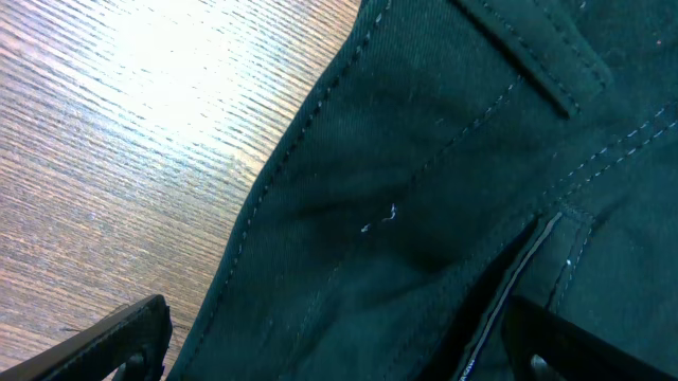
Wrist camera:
**Question:** Could you estimate how far the fabric near column 483, row 125 is from the camera (centimeters)? No need to be exact.
**Answer:** 15 cm

**Question:** Work out how much the end effector should move sideways and vertically to point at the fabric near column 483, row 125. Use centimeters. No need to be exact.
**Answer:** 6 cm to the right, then 3 cm up

